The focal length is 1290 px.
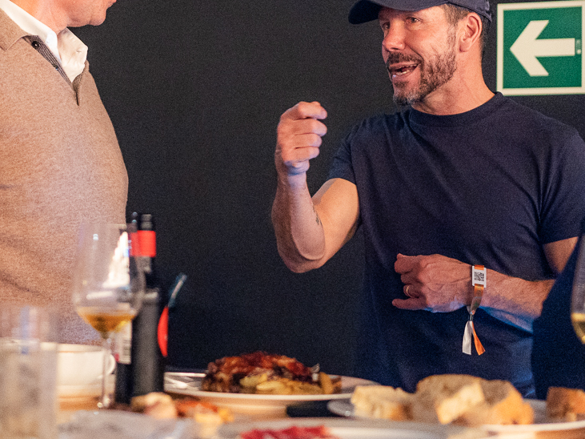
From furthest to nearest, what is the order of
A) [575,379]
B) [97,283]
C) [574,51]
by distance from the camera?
[574,51], [575,379], [97,283]

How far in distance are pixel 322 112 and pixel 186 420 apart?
1218 mm

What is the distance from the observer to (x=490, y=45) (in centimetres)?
361

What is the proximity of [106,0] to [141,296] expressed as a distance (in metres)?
1.26

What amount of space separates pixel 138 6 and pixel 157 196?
616 mm

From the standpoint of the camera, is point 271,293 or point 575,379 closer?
point 575,379

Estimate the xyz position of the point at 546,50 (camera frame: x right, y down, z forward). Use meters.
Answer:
(0.69, -0.46, 3.55)

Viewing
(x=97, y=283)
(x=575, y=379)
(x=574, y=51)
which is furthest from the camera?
(x=574, y=51)

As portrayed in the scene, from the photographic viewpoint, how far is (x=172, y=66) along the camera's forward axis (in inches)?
160

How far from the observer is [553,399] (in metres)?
1.60

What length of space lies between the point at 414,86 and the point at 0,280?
1011mm

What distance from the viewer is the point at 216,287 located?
399 centimetres

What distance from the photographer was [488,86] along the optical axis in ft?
11.0

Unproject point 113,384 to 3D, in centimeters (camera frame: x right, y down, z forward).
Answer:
(-24, 22, 170)

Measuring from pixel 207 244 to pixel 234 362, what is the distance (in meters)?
2.23

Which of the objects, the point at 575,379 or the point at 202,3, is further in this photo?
the point at 202,3

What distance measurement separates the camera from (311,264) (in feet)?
9.73

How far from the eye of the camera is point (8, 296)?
94.6 inches

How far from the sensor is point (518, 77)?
141 inches

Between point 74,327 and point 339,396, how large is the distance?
2.86 feet

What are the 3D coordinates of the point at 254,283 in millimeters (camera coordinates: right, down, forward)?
(-116, 192, 3941)

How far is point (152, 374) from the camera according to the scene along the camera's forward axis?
1.62 m

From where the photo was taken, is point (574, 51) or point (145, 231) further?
point (574, 51)
